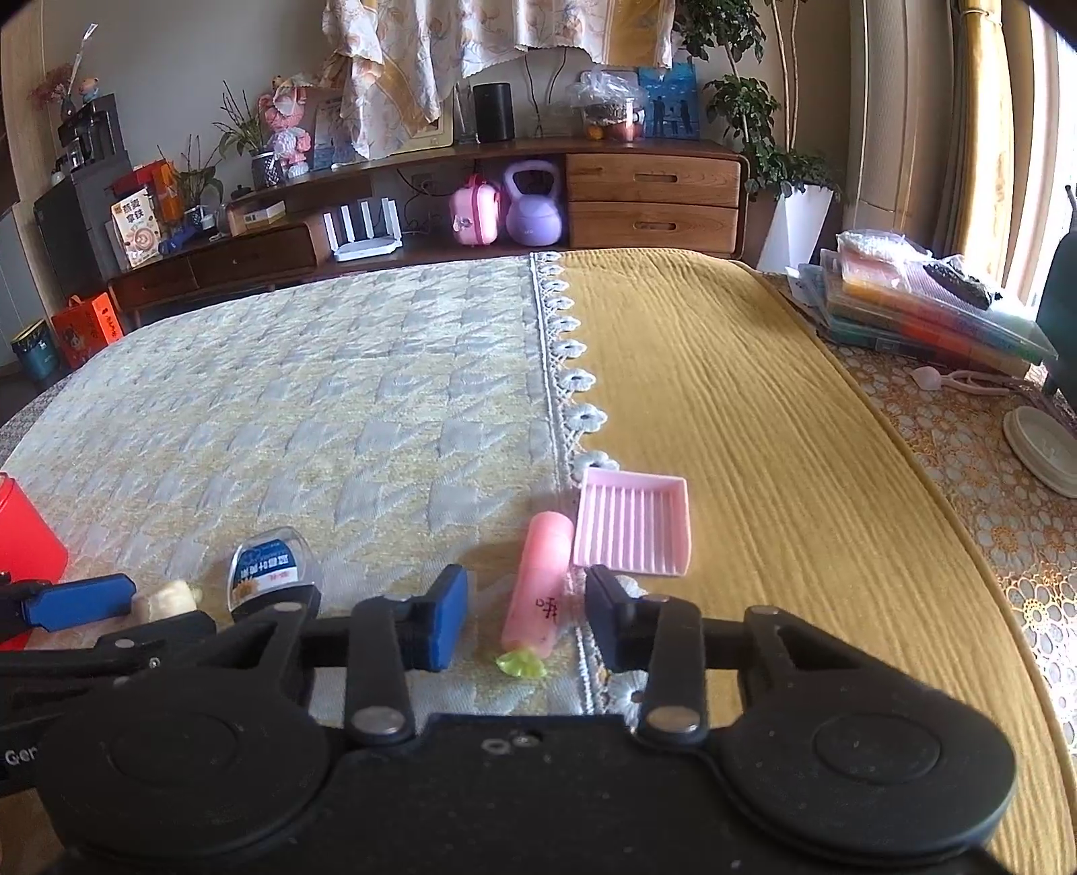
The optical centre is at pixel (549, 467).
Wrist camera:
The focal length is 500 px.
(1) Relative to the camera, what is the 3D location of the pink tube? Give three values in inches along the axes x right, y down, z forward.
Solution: (0.2, 1.2, 6.6)
